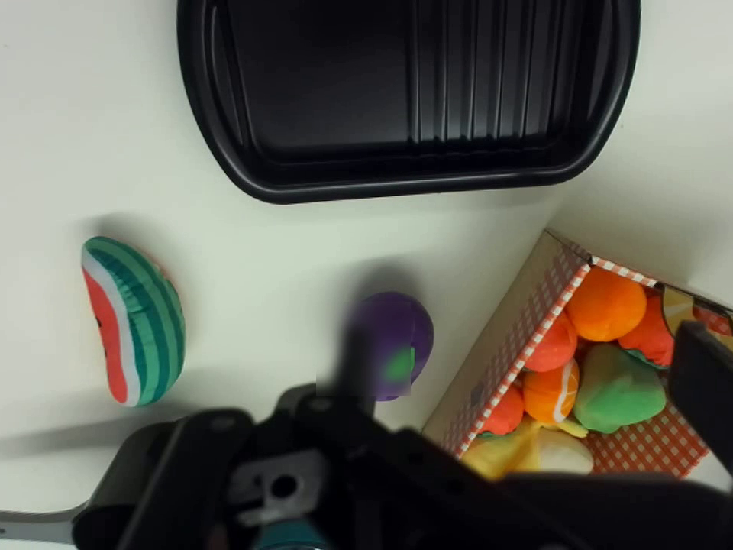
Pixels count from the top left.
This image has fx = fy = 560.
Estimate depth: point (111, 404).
Looking through the camera, point (111, 404) is about 472 millimetres away.
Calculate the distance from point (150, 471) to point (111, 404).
Point (150, 471) and point (111, 404) are 81 millimetres apart.
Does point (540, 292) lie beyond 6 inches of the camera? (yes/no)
yes
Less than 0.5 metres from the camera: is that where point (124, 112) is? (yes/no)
yes
